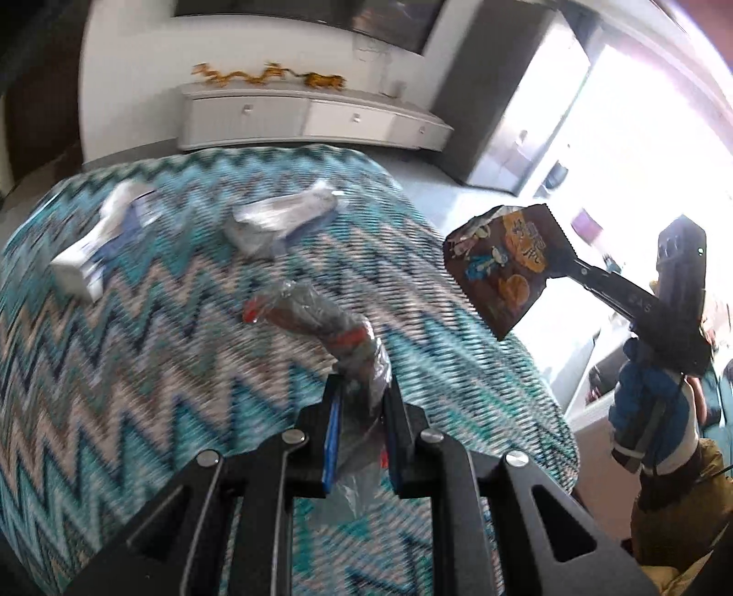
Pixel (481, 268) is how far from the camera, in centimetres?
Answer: Pixel (481, 268) sits about 20.0 centimetres away.
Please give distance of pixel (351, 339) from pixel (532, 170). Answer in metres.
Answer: I get 2.947 metres.
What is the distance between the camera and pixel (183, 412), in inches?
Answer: Somewhere near 5.8 inches.
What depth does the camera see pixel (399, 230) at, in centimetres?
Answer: Approximately 34.2 centimetres.
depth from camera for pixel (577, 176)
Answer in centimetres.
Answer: Close to 263.6 centimetres.
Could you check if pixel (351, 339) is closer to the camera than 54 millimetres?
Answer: No.
